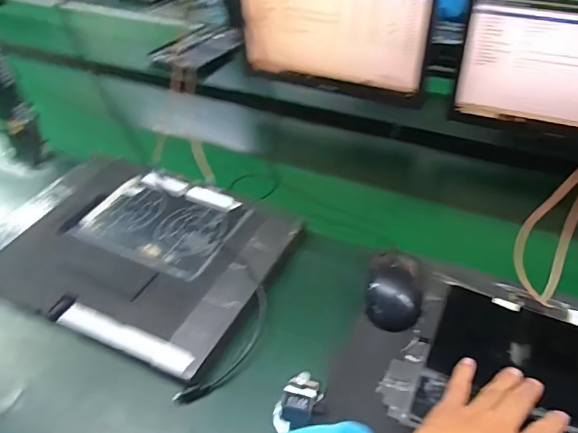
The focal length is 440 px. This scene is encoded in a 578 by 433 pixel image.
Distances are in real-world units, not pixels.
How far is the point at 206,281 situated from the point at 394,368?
24.5 centimetres

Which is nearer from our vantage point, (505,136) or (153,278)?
(153,278)

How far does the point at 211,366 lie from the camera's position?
0.479m

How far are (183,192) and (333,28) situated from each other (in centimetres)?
38.1

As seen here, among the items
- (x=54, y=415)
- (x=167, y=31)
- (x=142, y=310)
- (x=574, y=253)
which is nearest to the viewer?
(x=54, y=415)

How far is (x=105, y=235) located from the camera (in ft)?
2.004

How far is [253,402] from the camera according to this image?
0.474 meters

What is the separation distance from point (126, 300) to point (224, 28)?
35.95 inches

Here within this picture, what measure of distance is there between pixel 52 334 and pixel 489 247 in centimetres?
66.5

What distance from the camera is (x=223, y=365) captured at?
482mm

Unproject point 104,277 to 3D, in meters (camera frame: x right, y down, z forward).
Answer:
(-0.219, 0.074, 0.555)

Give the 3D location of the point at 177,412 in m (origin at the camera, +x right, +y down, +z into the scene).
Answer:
(-0.111, 0.201, 0.461)

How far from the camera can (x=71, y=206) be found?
660mm

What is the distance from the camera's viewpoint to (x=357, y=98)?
2.780 ft

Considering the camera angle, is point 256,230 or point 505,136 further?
point 505,136

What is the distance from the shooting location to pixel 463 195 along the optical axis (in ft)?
2.668

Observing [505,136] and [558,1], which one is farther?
[505,136]

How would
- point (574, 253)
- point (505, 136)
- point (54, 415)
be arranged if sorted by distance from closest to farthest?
1. point (54, 415)
2. point (574, 253)
3. point (505, 136)

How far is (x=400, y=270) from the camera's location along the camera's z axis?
1.616ft

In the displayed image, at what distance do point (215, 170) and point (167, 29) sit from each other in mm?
895

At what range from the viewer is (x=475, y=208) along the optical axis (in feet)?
2.649

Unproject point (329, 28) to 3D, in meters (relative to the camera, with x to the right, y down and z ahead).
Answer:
(0.072, -0.324, 0.754)

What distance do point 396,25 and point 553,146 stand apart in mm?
334
